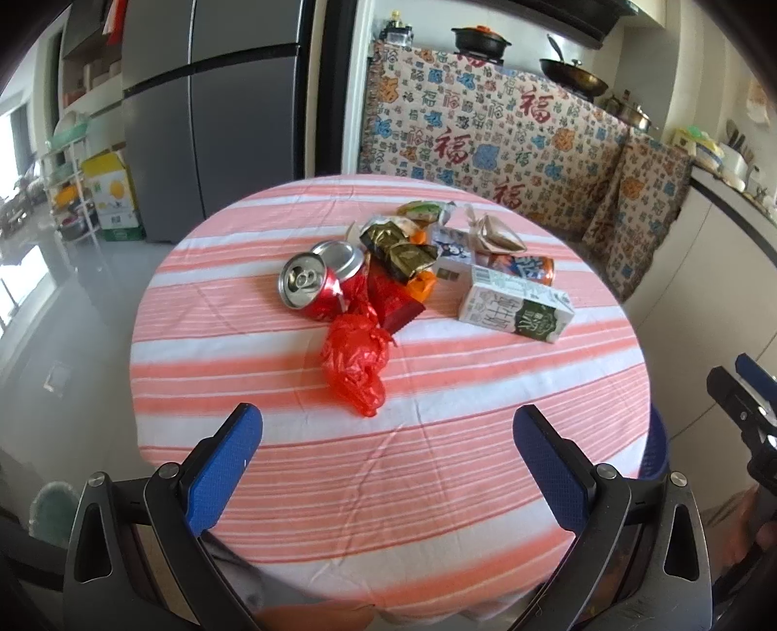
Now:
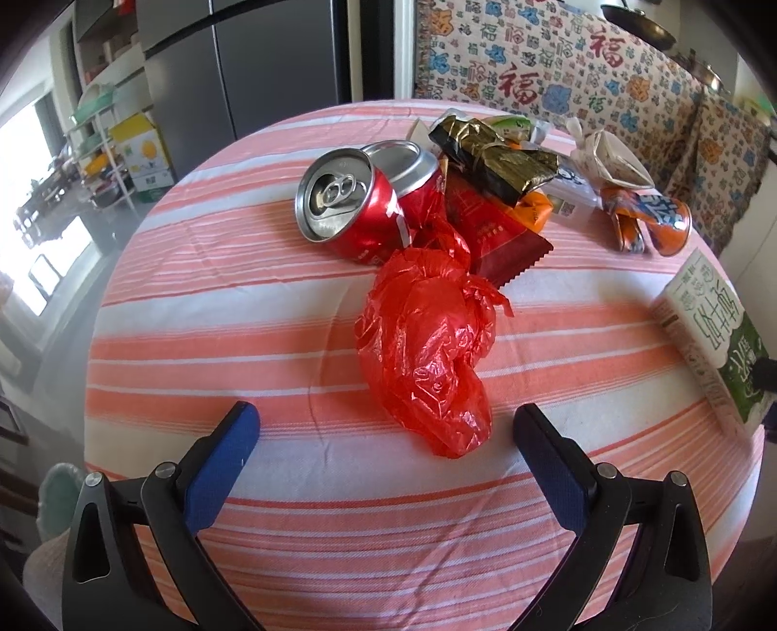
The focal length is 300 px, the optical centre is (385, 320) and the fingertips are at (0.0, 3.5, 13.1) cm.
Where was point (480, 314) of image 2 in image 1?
[379, 346]
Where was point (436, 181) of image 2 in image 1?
[362, 270]
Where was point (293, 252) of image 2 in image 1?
[277, 313]
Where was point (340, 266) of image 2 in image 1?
[307, 322]
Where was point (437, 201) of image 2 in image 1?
[362, 283]
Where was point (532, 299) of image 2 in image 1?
[419, 337]
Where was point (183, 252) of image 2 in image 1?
[200, 308]
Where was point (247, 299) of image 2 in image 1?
[252, 341]
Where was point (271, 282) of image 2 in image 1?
[266, 331]
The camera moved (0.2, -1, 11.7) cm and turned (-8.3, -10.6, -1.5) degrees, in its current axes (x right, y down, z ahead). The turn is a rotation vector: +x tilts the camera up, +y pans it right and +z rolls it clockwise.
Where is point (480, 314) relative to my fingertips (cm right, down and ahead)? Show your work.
Match in image 1: (379, 346)
Lens distortion: too large to triangulate
Depth ≈ 10.4 cm
Right of the camera = (x - centre x) × depth / focal length = (480 - 385) × 10.4 / 300 = 3.3 cm
Down from the camera = (y - centre y) × depth / focal length = (314 - 320) × 10.4 / 300 = -0.2 cm
Offset = (right, down, depth) - fingertips = (3.3, -0.2, 10.4) - (0.0, 3.5, 13.1) = (3.3, -3.7, -2.7) cm
Would closing now pinch that exact spot? no
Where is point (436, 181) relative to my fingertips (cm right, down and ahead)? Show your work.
Match in image 1: (362, 270)
Lens distortion: too large to triangulate
Depth ≈ 14.5 cm
Right of the camera ≈ 2.7 cm
Down from the camera ≈ -7.4 cm
Offset = (right, down, depth) - fingertips = (2.7, -7.4, 14.5) - (0.0, 3.5, 13.1) = (2.7, -10.9, 1.4) cm
Would closing now pinch that exact spot? no
